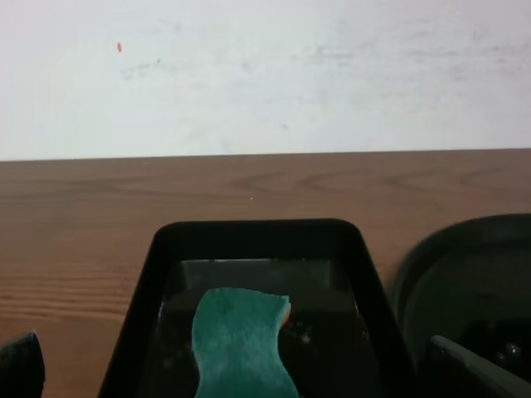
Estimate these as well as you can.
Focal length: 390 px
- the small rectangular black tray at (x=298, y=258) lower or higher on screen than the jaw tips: higher
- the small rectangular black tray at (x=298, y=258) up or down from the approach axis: down
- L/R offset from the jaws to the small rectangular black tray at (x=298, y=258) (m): right by 0.065
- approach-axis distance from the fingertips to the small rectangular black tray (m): 0.252
